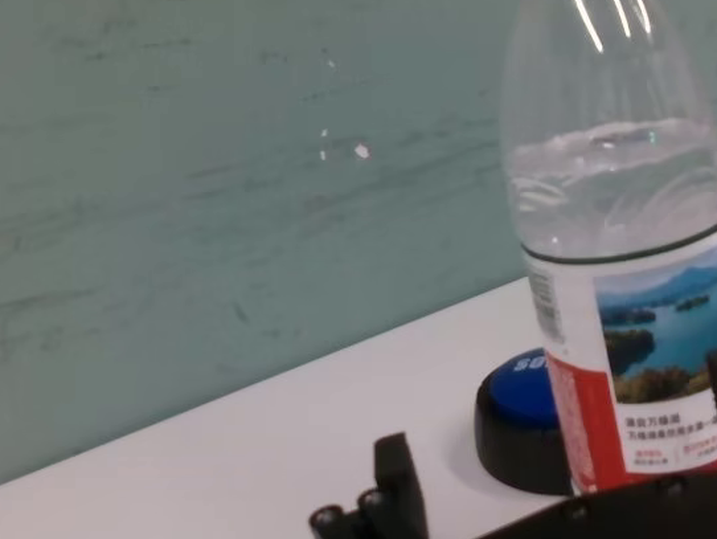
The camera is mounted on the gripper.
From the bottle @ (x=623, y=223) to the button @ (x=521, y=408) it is 0.14 m.
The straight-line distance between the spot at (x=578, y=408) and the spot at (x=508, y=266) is 0.33 m.
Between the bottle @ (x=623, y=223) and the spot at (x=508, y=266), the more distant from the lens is the spot at (x=508, y=266).
